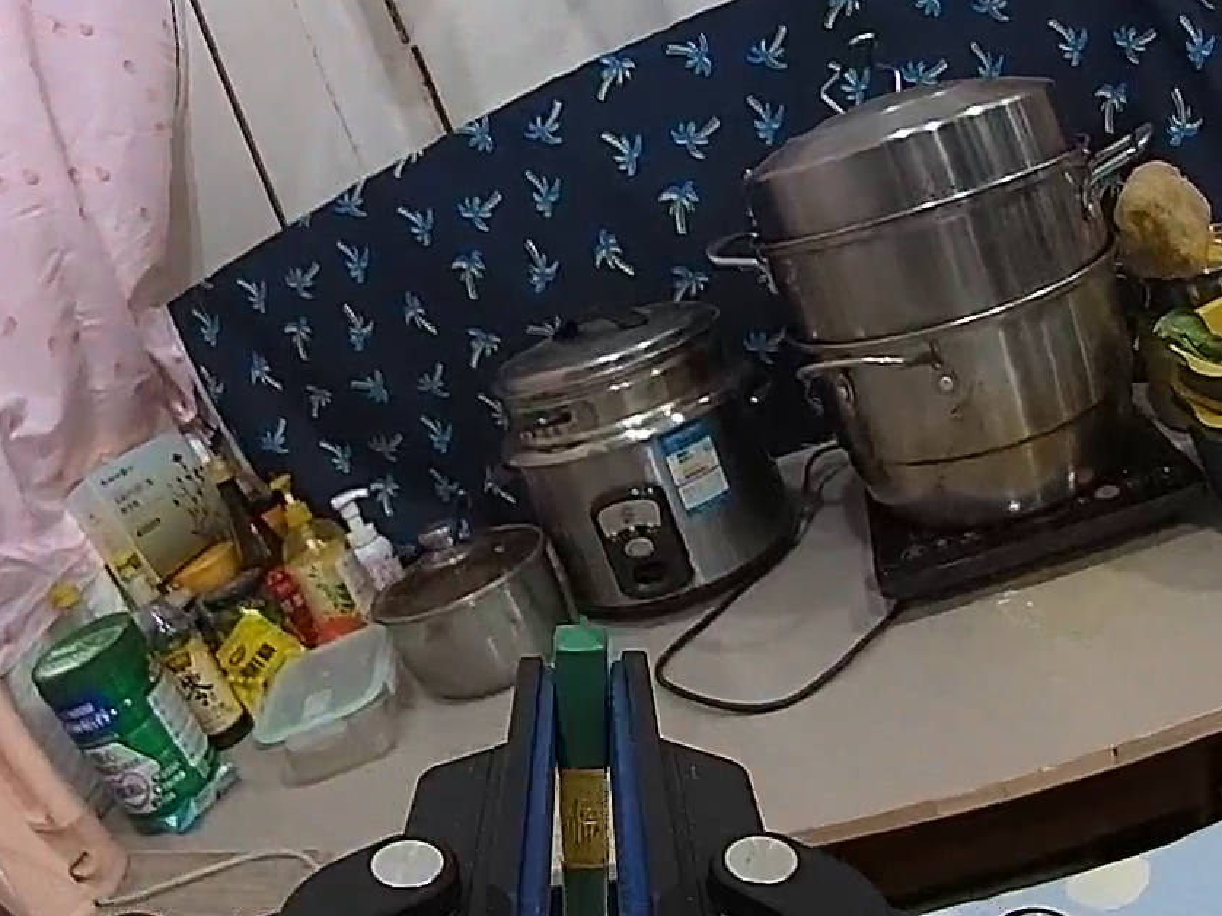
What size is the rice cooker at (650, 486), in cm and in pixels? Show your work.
Physical size: about 27.7 cm
Edges: (602, 317), (684, 603)
Apparent size = sqrt((684 - 602)^2 + (603 - 317)^2) = 298 px
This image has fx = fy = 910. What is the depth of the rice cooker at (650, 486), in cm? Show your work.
Distance from the camera = focal length * physical size / apparent size = 910 * 27.7 / 298 = 84.6 cm
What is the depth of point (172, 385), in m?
1.187
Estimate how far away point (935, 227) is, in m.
0.575
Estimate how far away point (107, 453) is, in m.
1.074
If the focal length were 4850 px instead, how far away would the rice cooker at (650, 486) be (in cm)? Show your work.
Distance from the camera = focal length * physical size / apparent size = 4850 * 27.7 / 298 = 450.8 cm
